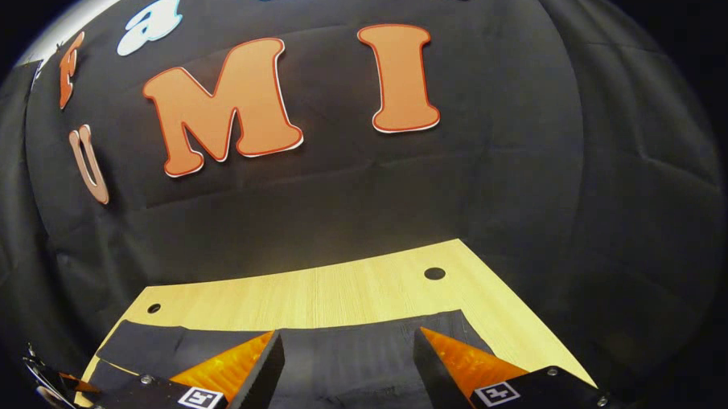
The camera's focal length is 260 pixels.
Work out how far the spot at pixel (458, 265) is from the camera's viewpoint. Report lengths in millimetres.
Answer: 654 mm
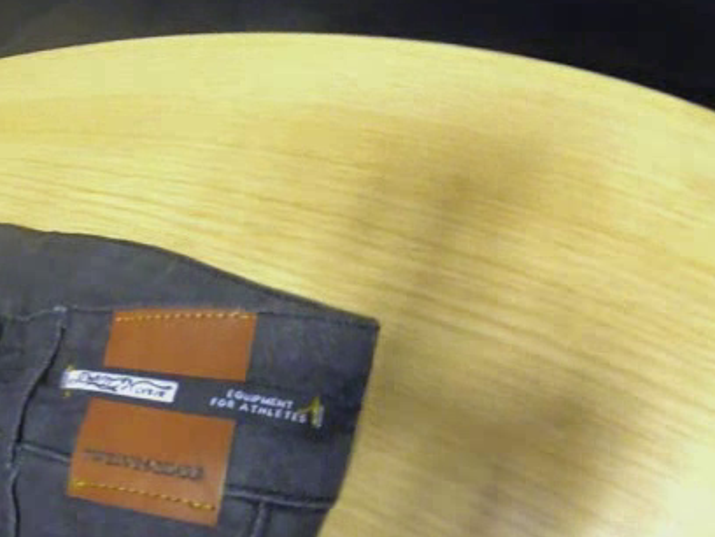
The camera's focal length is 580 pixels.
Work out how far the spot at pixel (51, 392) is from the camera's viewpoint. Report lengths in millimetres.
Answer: 168 mm
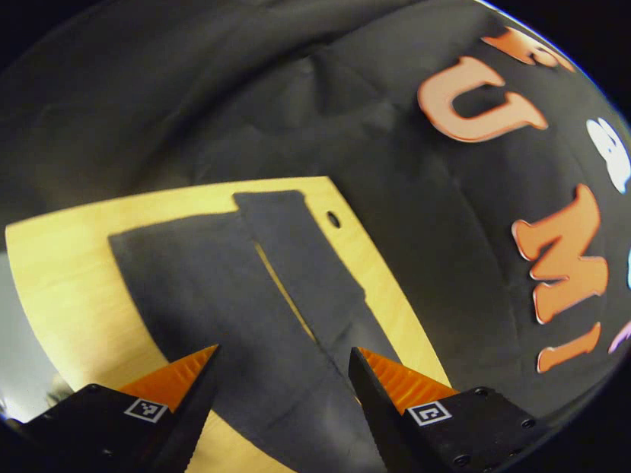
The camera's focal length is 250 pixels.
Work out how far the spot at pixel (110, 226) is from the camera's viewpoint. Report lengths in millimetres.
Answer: 225 mm
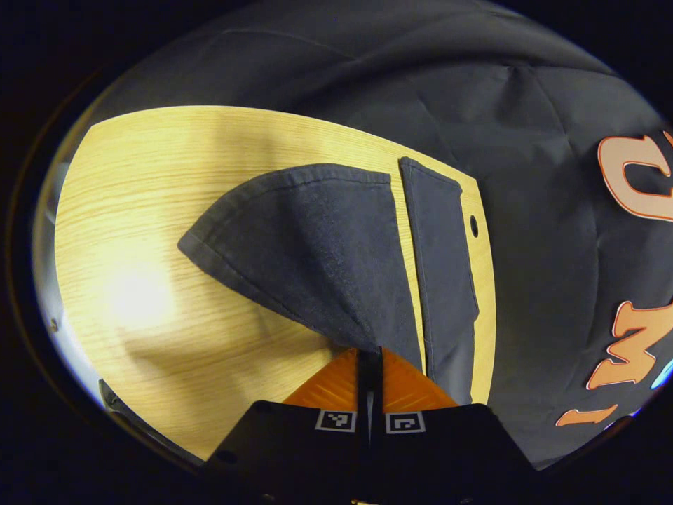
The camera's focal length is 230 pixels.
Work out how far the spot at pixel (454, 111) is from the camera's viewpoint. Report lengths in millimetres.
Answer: 507 mm
